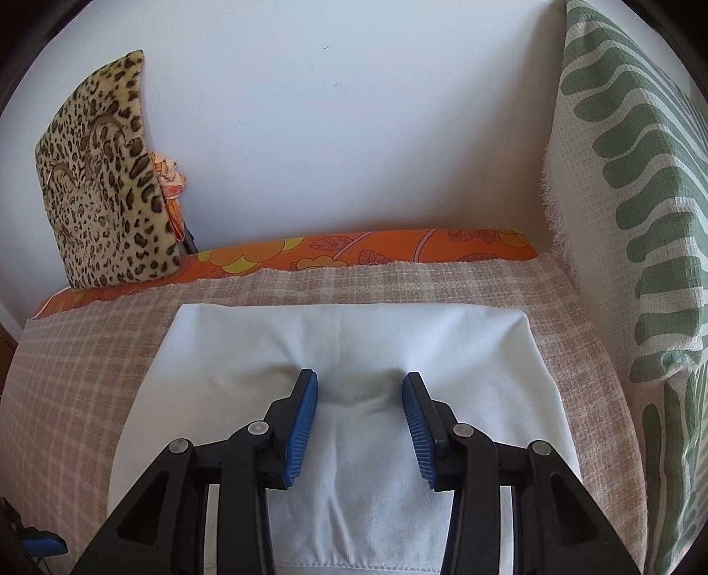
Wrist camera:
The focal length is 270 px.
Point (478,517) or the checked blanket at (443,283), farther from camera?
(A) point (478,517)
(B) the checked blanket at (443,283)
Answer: (B)
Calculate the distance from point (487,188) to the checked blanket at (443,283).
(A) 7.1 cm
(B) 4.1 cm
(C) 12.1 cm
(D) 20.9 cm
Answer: (D)
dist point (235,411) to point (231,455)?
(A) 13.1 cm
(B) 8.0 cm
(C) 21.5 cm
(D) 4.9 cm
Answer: (D)
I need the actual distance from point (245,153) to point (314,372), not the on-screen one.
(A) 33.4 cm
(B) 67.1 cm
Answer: (A)
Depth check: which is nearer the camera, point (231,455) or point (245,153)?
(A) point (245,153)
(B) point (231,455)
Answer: (B)
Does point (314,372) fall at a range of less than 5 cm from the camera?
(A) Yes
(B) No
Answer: (B)
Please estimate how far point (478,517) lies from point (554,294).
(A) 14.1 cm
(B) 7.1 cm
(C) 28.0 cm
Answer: (C)
